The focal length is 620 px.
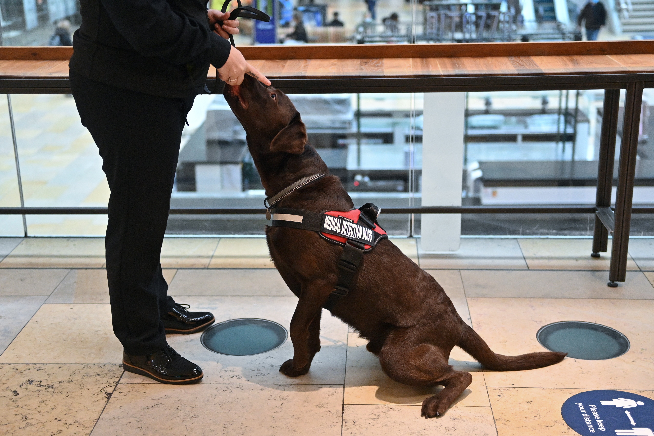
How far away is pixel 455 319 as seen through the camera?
232 centimetres

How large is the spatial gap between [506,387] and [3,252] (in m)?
2.95

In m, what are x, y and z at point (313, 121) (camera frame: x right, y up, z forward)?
(-0.17, 1.15, 7.37)

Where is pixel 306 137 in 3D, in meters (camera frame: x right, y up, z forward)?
(-0.07, 0.29, 2.24)

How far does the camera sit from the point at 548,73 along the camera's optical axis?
9.07 ft

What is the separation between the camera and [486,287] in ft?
10.5

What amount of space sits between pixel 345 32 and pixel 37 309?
4.52 meters

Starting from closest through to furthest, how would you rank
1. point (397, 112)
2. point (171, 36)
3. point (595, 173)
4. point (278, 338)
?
point (171, 36)
point (278, 338)
point (595, 173)
point (397, 112)

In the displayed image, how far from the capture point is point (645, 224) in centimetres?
393

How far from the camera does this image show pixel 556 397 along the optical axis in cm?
231

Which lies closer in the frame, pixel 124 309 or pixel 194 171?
pixel 124 309

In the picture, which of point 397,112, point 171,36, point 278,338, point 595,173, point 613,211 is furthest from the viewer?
point 397,112

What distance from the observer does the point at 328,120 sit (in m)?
7.40

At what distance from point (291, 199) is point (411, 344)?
2.22 ft

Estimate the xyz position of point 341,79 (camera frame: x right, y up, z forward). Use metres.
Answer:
(0.06, 0.62, 2.77)

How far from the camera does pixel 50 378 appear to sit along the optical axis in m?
2.47

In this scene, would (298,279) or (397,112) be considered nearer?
(298,279)

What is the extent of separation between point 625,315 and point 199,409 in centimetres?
197

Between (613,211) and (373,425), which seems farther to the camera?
(613,211)

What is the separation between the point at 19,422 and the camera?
7.22 feet

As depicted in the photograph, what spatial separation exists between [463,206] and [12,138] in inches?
115

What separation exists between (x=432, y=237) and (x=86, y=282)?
1980 millimetres

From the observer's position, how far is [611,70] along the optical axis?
110 inches
